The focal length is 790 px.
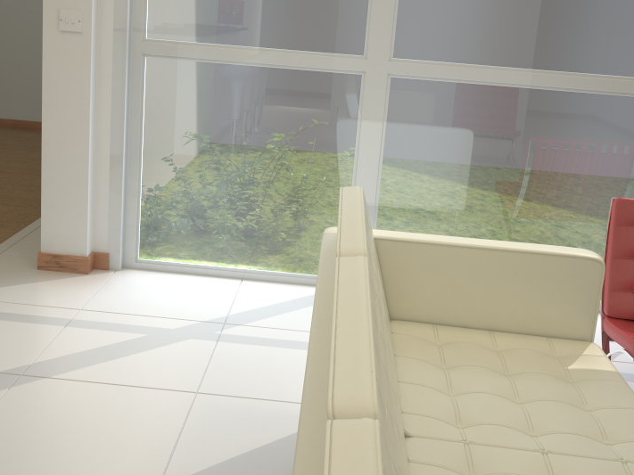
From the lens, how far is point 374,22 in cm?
399

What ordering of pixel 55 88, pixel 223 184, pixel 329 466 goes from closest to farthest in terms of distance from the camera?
pixel 329 466, pixel 55 88, pixel 223 184

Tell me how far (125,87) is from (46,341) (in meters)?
1.40

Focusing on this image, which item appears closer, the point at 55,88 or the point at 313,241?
the point at 55,88

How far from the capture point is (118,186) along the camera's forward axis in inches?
167

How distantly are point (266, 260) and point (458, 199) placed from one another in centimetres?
110

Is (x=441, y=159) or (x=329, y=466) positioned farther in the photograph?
(x=441, y=159)

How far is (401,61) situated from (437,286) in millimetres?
1669

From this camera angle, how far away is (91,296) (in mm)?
3983

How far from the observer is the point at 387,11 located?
397 cm

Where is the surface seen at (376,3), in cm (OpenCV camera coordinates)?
(31, -120, 396)

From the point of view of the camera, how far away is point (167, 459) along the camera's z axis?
2675 mm

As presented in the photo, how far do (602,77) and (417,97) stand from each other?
94 centimetres

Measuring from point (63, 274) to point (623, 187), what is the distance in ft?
9.90

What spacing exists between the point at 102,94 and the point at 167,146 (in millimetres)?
439

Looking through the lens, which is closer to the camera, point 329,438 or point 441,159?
point 329,438

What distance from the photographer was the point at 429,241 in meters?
2.75

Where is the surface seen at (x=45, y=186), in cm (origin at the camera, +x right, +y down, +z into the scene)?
(-144, -27, 416)

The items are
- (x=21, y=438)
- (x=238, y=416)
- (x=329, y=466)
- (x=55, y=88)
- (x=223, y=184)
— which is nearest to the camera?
(x=329, y=466)

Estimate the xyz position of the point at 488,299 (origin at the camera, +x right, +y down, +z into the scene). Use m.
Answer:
(0.59, 0.21, 2.79)

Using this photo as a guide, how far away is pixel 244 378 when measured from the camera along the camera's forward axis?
3277 mm

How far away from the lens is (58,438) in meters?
2.73

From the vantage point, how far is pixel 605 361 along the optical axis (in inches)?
104
